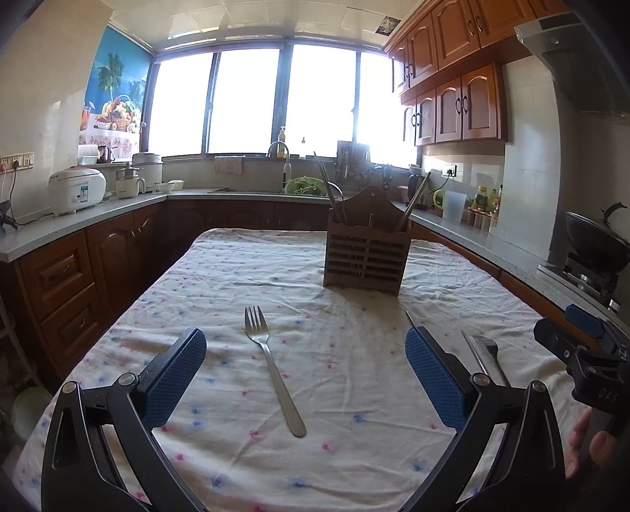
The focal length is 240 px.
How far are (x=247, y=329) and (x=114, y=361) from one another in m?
0.17

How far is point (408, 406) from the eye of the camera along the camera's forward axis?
7.38 inches

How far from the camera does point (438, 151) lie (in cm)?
157.0

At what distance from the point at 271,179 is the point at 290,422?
181.8cm

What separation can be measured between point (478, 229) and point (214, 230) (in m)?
1.19

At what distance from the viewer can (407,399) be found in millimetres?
196

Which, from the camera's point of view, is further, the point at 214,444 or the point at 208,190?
the point at 208,190

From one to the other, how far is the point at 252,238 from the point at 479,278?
61.6 centimetres

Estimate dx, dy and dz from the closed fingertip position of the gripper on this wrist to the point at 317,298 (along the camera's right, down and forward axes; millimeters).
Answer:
(23, 29, 254)

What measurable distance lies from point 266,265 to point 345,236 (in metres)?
0.18

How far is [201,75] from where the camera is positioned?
1638mm

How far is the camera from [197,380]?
0.20m

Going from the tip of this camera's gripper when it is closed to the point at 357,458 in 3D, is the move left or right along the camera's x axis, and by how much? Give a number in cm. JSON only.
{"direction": "right", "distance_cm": 4.3}

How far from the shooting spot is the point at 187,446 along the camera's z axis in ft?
0.43

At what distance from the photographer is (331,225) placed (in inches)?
15.56

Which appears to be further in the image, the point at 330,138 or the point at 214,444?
the point at 330,138

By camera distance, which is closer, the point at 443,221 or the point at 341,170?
the point at 443,221

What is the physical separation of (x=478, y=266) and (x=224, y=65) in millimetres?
2434

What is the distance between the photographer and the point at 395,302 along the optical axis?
38.7cm

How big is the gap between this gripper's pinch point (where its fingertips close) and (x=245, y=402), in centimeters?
12.2

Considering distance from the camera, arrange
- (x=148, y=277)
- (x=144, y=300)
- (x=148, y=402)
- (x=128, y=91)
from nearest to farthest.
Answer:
(x=148, y=402) < (x=144, y=300) < (x=148, y=277) < (x=128, y=91)

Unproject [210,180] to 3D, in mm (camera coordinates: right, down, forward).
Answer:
(-749, -633, 1800)

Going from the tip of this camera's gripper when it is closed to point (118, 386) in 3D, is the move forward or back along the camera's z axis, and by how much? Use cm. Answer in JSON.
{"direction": "back", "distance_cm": 7.7}

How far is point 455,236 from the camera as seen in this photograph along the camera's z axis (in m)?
0.77

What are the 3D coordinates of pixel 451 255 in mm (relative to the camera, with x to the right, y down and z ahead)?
(459, -9, 649)

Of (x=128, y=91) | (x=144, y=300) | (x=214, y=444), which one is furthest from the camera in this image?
(x=128, y=91)

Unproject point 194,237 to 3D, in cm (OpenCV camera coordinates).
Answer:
(-67.7, -13.2, 140.9)
